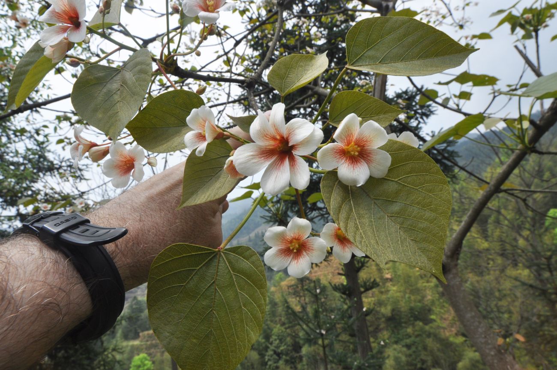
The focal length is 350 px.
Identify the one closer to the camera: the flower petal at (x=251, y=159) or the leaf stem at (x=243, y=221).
The flower petal.

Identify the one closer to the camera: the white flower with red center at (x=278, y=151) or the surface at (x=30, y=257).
The white flower with red center at (x=278, y=151).

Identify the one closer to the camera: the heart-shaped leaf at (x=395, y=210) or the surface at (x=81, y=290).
The heart-shaped leaf at (x=395, y=210).

